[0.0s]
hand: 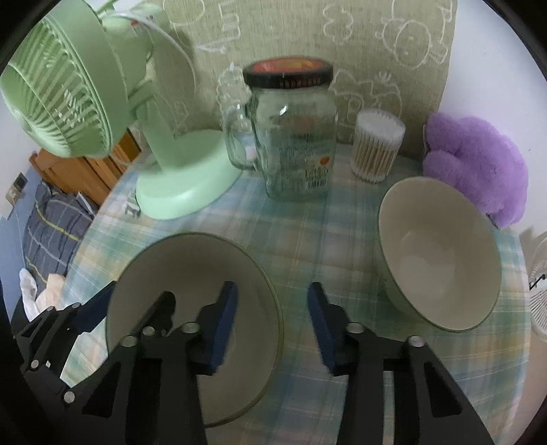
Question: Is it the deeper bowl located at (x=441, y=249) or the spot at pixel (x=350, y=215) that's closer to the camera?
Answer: The deeper bowl located at (x=441, y=249).

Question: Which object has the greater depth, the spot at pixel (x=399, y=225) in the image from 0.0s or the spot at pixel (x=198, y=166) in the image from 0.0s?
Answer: The spot at pixel (x=198, y=166) in the image from 0.0s.

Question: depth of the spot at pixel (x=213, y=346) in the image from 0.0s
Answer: 2.7 inches.

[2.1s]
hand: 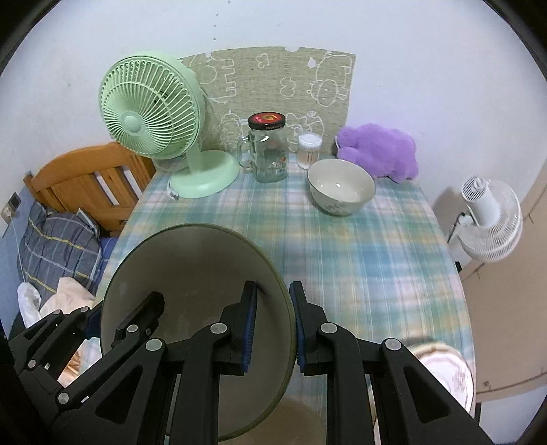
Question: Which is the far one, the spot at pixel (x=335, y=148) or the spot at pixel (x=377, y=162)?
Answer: The spot at pixel (x=335, y=148).

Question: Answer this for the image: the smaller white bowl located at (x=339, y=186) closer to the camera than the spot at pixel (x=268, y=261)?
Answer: No.

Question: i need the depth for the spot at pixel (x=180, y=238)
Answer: 5.0 inches.

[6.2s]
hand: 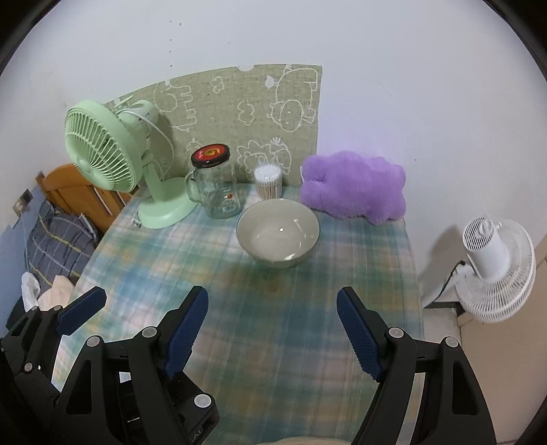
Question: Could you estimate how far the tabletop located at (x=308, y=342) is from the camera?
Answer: 10.5 inches.

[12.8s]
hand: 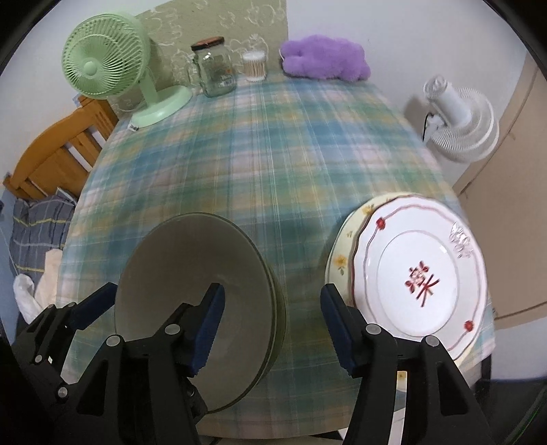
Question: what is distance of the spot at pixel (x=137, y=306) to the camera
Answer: 5.1 inches.

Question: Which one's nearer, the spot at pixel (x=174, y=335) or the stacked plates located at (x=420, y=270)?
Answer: The spot at pixel (x=174, y=335).

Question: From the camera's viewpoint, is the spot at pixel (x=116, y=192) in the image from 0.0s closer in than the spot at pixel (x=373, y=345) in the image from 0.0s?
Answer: No.

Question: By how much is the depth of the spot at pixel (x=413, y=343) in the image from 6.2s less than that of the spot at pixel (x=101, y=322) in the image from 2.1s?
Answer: 1.3 inches.

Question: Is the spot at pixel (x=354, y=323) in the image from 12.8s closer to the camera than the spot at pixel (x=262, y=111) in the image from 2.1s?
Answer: Yes.

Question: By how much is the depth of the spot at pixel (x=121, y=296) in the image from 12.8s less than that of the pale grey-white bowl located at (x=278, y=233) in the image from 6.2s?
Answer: 9.3 inches.

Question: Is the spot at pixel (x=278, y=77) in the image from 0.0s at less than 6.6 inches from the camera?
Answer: Yes.

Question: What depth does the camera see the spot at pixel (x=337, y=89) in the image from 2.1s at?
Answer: 15.1 inches.

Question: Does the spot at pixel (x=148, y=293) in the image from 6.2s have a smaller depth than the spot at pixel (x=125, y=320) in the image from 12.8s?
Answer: No.

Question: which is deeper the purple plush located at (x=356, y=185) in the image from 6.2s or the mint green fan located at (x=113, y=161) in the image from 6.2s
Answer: The purple plush.

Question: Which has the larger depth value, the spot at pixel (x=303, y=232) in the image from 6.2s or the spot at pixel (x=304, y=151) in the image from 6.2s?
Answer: The spot at pixel (x=304, y=151) in the image from 6.2s.

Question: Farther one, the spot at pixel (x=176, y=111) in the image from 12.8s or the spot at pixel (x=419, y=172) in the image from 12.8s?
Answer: The spot at pixel (x=176, y=111) in the image from 12.8s.

